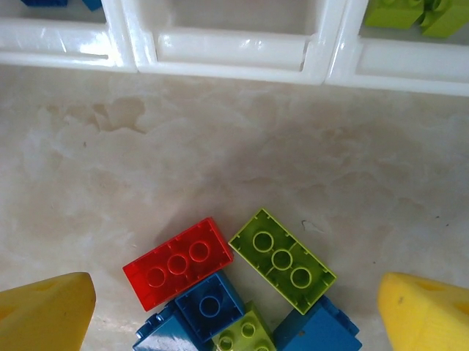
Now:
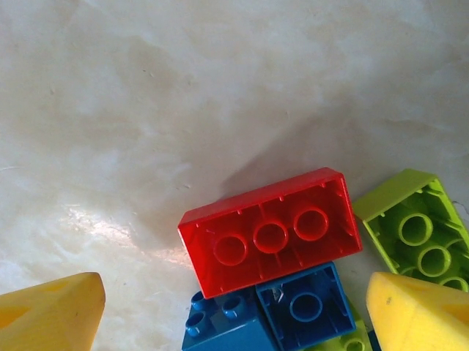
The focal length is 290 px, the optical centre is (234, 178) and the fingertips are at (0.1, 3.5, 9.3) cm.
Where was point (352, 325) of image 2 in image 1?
[241, 313]
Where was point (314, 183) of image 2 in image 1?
[194, 226]
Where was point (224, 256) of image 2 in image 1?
[153, 282]
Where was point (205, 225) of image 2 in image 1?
[138, 264]
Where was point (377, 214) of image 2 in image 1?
[235, 236]
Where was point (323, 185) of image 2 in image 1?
[199, 225]
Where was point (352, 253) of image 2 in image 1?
[226, 264]
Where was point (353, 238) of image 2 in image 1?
[225, 254]
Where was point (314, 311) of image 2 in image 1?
[216, 309]
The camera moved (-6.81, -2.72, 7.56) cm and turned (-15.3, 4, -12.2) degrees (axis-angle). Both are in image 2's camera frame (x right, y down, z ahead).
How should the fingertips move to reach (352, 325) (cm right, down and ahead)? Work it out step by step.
Match in image 1: (241, 313)
Lens distortion: small
With the camera's turn undone = (241, 313) rotated by (15.3, -4, 12.2) degrees = (202, 225)
Parallax in x = 202 - 352 = -150 px
Pixels from centre = 202 - 234 = -32 px
Depth = (focal length · move right - pixels from centre · move ahead) / parallax = (290 · (-6.81) - (-32) · 7.56) / (-150) = (-1974.9 - (-241.92)) / (-150) = -1732.98 / (-150) = 11.6 cm
Right of the camera = (x - centre x) · depth / focal length = (352 - 234) · 11.6 / 290 = 4.7 cm
Down from the camera = (y - centre y) · depth / focal length = (325 - 178) · 11.6 / 290 = 5.9 cm
From the fingertips = (right, down, depth) - fingertips = (4.7, 5.9, 11.6) - (0.1, 3.5, 9.3) = (4.6, 2.4, 2.3) cm
If I closed now, would that point be between the fingertips? no
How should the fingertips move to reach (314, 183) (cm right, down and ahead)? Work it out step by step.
Match in image 1: (194, 226)
Lens distortion: small
With the camera's turn undone = (194, 226) rotated by (15.3, -4, 12.2) degrees = (172, 137)
Parallax in x = 172 - 314 = -142 px
Pixels from centre = 172 - 234 = -62 px
Depth = (focal length · move right - pixels from centre · move ahead) / parallax = (290 · (-6.81) - (-62) · 7.56) / (-142) = (-1974.9 - (-468.72)) / (-142) = -1506.18 / (-142) = 10.6 cm
Right of the camera = (x - centre x) · depth / focal length = (314 - 234) · 10.6 / 290 = 2.9 cm
Down from the camera = (y - centre y) · depth / focal length = (183 - 178) · 10.6 / 290 = 0.2 cm
From the fingertips = (right, down, depth) - fingertips = (2.9, 0.2, 10.6) - (0.1, 3.5, 9.3) = (2.8, -3.3, 1.3) cm
If I closed now, would that point be between the fingertips? no
